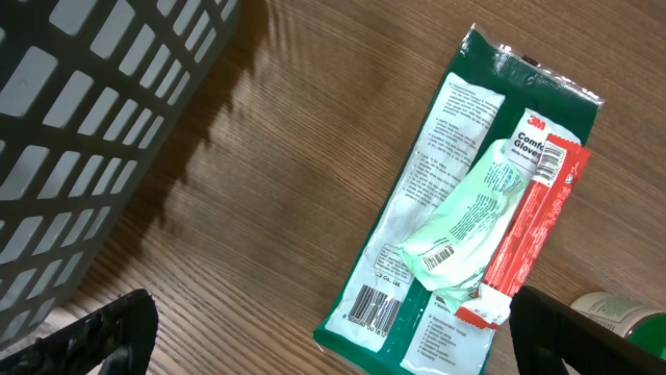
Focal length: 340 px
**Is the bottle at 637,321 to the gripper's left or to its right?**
right

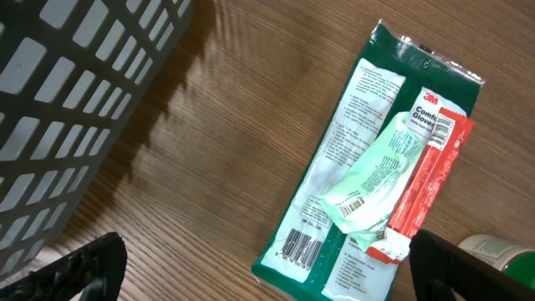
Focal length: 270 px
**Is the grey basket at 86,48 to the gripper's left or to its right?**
left

